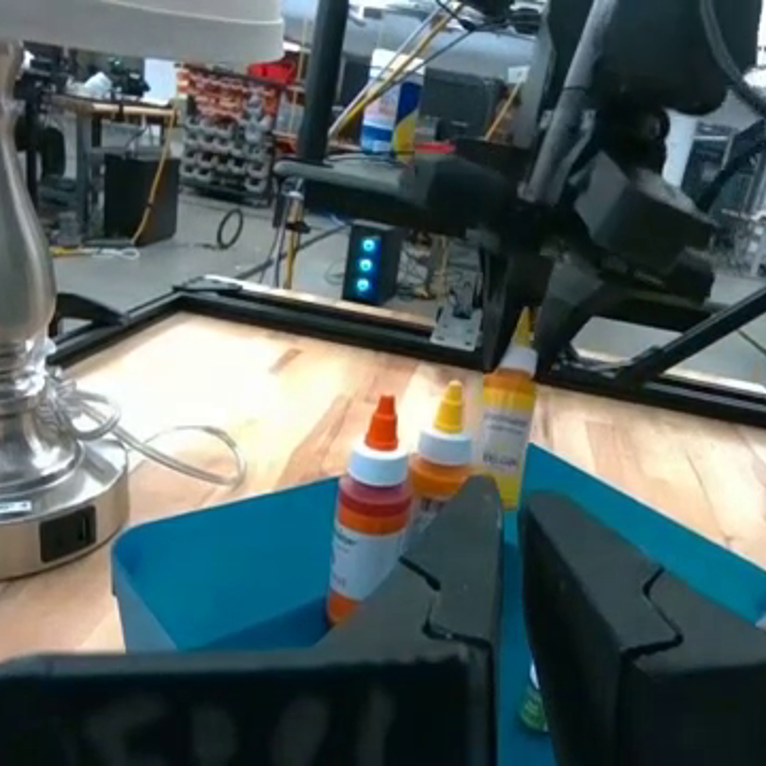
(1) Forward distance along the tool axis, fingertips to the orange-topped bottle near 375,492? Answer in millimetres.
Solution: Roughly 191 mm.
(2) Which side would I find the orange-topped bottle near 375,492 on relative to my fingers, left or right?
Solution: Left.
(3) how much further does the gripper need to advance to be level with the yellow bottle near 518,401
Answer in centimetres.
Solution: Roughly 27.4 cm.
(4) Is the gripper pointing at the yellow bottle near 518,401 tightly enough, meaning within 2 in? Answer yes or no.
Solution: No.
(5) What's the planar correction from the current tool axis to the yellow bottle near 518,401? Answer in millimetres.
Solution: 25 mm to the right, then 86 mm down.
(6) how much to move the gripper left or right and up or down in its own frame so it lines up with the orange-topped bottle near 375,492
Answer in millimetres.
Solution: 48 mm to the left, then 100 mm down.
